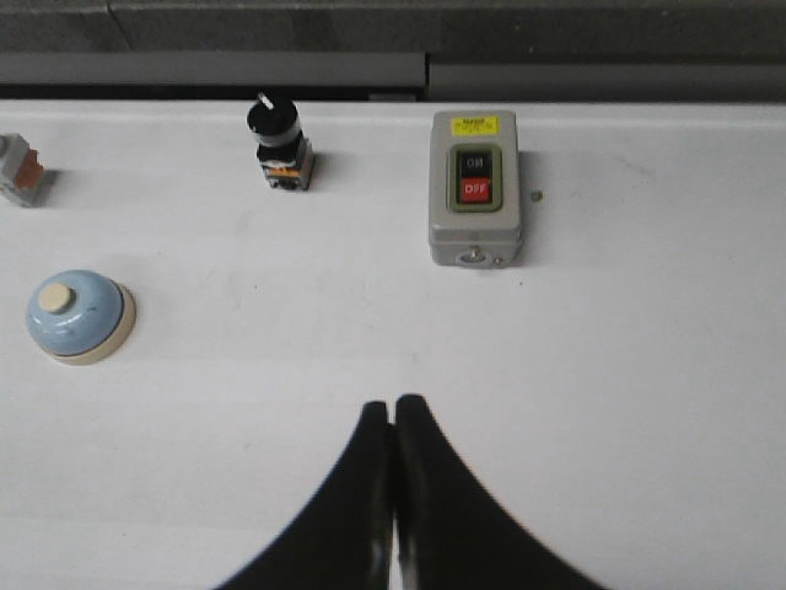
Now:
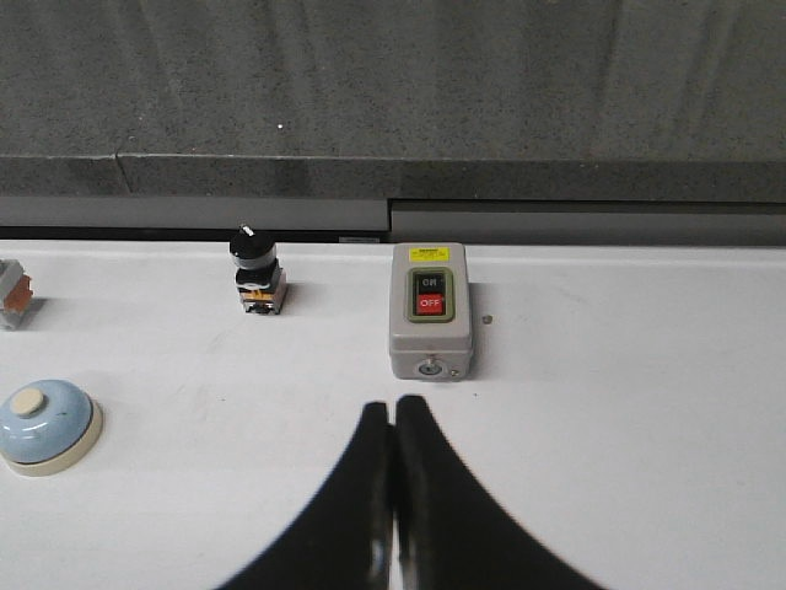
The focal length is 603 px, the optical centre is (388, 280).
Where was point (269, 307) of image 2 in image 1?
[296, 183]
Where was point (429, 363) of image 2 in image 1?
[472, 253]
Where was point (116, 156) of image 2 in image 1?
[108, 9]
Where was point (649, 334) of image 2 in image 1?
[716, 215]
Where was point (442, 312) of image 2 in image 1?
[489, 200]
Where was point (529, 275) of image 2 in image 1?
[586, 143]
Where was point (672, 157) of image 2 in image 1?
[775, 2]
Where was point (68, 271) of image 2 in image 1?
[76, 137]
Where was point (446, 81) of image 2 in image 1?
out of view
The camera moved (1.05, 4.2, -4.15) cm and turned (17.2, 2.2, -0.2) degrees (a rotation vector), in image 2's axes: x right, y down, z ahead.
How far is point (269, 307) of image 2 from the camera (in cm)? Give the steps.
Same point in image 1: (296, 183)
Lens distortion: small
Without the rotation = (296, 183) rotated by (-17.2, -2.2, 0.2) degrees = (272, 365)
Disparity in y = 365 - 307 = 58 px
Pixels from centre = 365 - 280 = 85 px
Depth = (focal length * move down - pixels from centre * move ahead) / disparity = (603 * 4.2 - 85 * (-4.15)) / 58 = (2532.6 - (-352.75)) / 58 = 2885.35 / 58 = 49.7 cm
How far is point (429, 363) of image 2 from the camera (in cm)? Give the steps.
Same point in image 1: (472, 253)
Lens distortion: small
Without the rotation = (472, 253) rotated by (-17.2, -2.2, 0.2) degrees = (450, 437)
Disparity in y = 437 - 363 = 74 px
Pixels from centre = 437 - 280 = 157 px
Depth = (focal length * move down - pixels from centre * move ahead) / disparity = (603 * 4.2 - 157 * (-4.15)) / 74 = (2532.6 - (-651.55)) / 74 = 3184.15 / 74 = 43.0 cm
